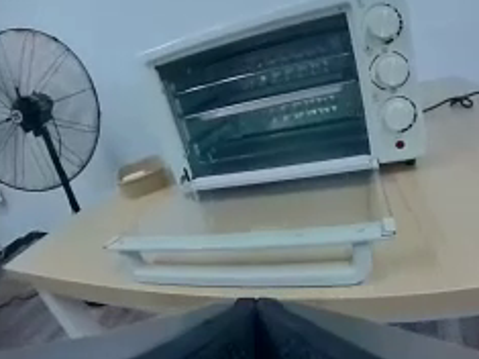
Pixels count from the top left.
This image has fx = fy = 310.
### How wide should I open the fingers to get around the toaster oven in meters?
0.247

